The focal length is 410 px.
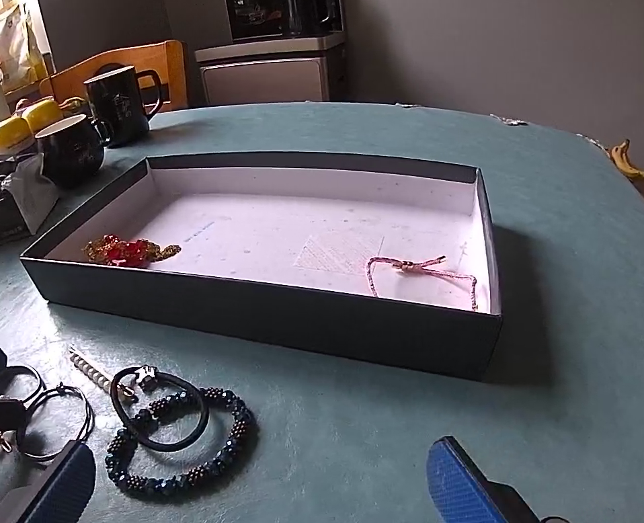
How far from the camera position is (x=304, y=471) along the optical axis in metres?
0.151

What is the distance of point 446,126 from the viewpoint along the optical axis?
1.703 feet

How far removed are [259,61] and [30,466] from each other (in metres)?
1.189

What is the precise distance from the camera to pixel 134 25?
1.240 m

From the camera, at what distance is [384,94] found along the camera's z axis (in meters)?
1.428

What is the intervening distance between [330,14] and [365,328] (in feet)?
4.476

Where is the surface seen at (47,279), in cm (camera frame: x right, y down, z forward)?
(-18.3, 0.6, 23.5)

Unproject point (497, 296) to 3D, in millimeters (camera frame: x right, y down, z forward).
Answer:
(79, 13, 173)

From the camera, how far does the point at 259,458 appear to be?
0.157 m

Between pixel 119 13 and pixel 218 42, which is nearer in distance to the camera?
pixel 119 13

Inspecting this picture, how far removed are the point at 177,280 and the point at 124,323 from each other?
2.47 inches

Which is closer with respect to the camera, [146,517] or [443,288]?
[146,517]

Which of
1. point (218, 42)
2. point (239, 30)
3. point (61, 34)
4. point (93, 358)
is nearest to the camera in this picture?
point (93, 358)

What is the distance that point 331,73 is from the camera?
118.6 centimetres

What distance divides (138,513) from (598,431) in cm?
21.4

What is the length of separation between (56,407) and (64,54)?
48.87 inches

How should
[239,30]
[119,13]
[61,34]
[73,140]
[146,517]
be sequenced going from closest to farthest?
[146,517], [73,140], [61,34], [119,13], [239,30]

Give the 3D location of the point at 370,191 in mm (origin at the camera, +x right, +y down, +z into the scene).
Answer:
(39, -57, 328)

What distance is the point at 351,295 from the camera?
6.96 inches

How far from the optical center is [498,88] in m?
1.290

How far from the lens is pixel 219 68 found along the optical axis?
114.2 cm

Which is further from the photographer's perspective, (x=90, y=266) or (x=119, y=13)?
(x=119, y=13)

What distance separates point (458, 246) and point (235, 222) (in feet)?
0.549
